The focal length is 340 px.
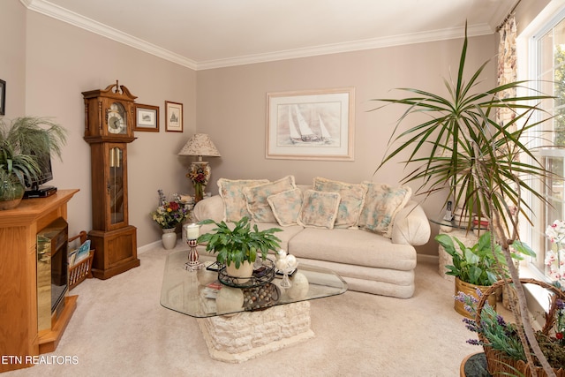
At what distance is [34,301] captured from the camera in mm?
2053

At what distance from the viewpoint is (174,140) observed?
4738 millimetres

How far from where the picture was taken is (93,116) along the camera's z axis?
11.2ft

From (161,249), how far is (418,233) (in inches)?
123

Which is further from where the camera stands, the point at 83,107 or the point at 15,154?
the point at 83,107

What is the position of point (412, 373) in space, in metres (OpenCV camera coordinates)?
(0.74, 1.04, 1.93)

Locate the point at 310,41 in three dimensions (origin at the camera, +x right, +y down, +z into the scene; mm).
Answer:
(331, -1757, 4066)

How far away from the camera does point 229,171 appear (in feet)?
16.2

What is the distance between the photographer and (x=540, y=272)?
8.73 ft

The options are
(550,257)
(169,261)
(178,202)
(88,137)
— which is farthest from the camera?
(178,202)

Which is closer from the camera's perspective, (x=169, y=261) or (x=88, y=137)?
(x=169, y=261)

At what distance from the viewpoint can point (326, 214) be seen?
3650 mm

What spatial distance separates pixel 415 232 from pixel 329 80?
7.38ft

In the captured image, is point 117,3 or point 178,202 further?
point 178,202

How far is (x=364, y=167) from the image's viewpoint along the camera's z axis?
164 inches

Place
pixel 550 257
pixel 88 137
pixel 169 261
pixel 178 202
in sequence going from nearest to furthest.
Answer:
pixel 550 257 < pixel 169 261 < pixel 88 137 < pixel 178 202

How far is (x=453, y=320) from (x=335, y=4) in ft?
9.25

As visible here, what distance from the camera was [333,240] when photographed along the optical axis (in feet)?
10.5

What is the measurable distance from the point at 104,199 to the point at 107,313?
4.14 feet

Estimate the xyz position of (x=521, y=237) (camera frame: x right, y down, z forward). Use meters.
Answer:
(2.06, 0.42, 2.95)

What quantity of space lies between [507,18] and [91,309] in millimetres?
4345

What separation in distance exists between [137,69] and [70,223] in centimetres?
194

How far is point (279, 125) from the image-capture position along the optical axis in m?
4.59
